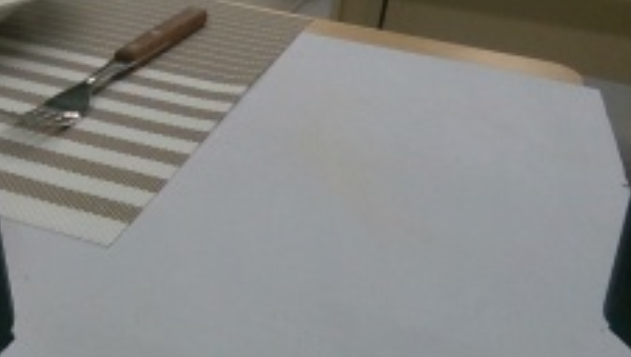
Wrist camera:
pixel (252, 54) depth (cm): 38
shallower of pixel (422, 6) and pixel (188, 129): pixel (188, 129)
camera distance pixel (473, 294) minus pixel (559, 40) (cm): -129
